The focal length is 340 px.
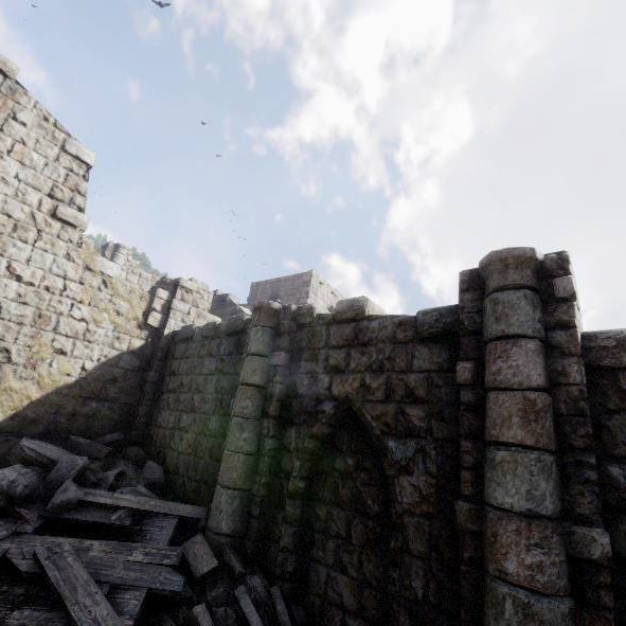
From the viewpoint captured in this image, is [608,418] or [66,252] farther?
[66,252]

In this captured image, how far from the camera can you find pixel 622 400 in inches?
139

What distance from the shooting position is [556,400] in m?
3.69

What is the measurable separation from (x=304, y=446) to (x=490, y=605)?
328 cm

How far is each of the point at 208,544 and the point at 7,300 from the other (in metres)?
7.20

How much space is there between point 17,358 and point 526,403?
10108 mm

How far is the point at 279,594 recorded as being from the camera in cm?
506

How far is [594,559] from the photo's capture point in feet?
9.99

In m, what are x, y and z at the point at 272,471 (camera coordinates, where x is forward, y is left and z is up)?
(6.10, 0.73, -2.90)

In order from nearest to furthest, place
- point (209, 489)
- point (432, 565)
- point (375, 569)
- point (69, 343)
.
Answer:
point (432, 565) → point (375, 569) → point (209, 489) → point (69, 343)

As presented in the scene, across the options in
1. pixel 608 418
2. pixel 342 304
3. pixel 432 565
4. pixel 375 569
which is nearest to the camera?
pixel 608 418

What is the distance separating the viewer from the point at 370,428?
17.3ft

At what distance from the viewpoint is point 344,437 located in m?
5.75

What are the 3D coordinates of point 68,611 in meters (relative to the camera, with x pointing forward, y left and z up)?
(3.94, 2.89, -3.54)

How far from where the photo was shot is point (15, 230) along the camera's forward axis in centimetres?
824

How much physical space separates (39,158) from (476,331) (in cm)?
1098

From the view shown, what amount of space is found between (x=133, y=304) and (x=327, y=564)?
848cm

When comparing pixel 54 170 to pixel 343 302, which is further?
pixel 54 170

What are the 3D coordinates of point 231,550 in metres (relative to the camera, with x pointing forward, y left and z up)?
(5.53, 1.35, -3.94)

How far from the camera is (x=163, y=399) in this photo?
30.9 feet

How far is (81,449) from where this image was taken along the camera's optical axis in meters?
7.67

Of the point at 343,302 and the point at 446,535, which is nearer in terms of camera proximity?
the point at 446,535

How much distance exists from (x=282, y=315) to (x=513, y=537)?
5.15 metres
